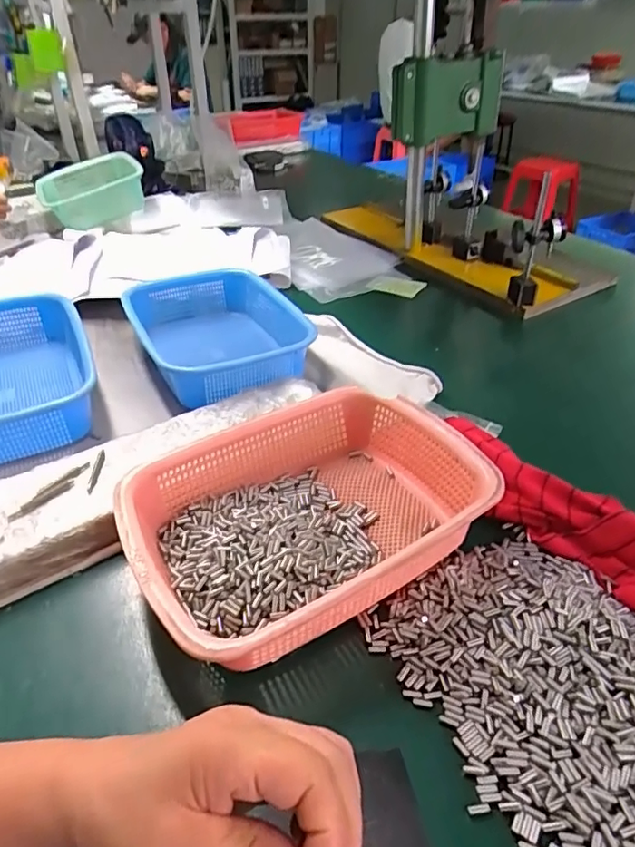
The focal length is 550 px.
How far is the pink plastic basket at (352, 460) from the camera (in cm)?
47.9
